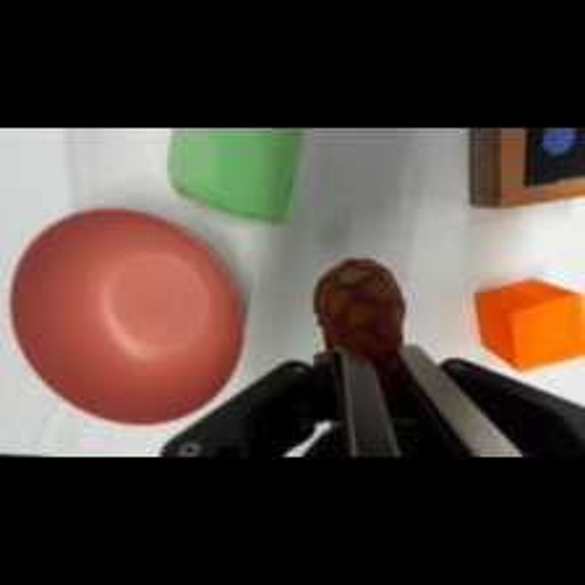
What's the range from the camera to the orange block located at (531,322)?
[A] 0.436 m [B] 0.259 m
[B] 0.259 m
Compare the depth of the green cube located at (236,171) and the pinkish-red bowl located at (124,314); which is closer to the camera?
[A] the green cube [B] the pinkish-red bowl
[A] the green cube
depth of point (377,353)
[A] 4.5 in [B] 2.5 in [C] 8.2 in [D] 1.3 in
[A] 4.5 in
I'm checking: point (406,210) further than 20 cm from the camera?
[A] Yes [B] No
[A] Yes
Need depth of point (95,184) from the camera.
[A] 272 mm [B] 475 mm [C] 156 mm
[A] 272 mm
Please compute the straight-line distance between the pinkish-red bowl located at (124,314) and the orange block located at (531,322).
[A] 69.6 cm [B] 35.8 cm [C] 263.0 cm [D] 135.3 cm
[B] 35.8 cm
